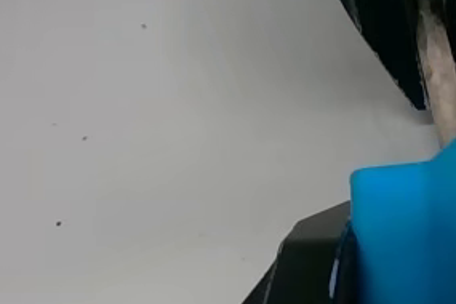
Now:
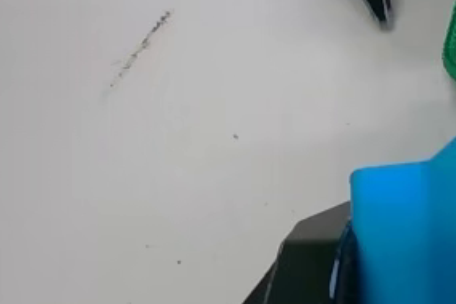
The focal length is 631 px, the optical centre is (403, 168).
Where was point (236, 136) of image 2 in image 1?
[146, 27]
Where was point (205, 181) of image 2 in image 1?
[115, 67]
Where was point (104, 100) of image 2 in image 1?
out of view
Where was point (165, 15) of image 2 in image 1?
out of view
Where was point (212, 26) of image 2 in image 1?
out of view
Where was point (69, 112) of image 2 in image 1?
out of view
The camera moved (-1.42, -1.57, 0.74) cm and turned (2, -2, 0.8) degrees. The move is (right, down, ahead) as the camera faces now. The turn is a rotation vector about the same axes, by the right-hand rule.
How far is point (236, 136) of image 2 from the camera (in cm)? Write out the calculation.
Same point in image 1: (146, 27)
Lens distortion: small
With the camera's turn undone = (146, 27) rotated by (-2, 2, -0.8) degrees = (171, 55)
Disparity in y = 55 − 136 = -81 px
Pixels from centre = 55 − 168 = -113 px
Depth = (focal length × move down − pixels from centre × move ahead) / disparity = (631 × (-1.57) − (-113) × 0.74) / (-81) = (-990.67 − (-83.62)) / (-81) = -907.05 / (-81) = 11.2 cm
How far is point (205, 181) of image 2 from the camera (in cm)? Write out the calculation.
Same point in image 1: (115, 67)
Lens distortion: small
With the camera's turn undone = (115, 67) rotated by (-2, 2, -0.8) degrees = (141, 95)
Disparity in y = 95 − 181 = -86 px
Pixels from centre = 95 − 168 = -73 px
Depth = (focal length × move down − pixels from centre × move ahead) / disparity = (631 × (-1.57) − (-73) × 0.74) / (-86) = (-990.67 − (-54.02)) / (-86) = -936.65 / (-86) = 10.9 cm
